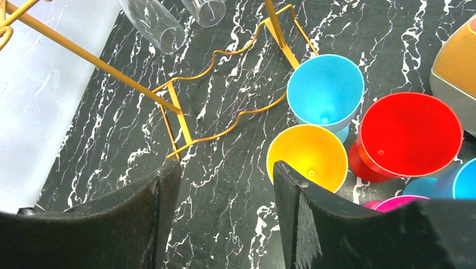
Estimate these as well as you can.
Is the gripper on the left-hand side of the rack at [17, 12]?
Answer:
No.
For the yellow bowl at [306, 145] to reach the rack at [17, 12], which vertical direction in the image does it need to move?
Answer:
Up.
Across the image, toward the rack at [17, 12], which way does the yellow bowl at [306, 145] need to go? Left or right?
Answer:
Left.
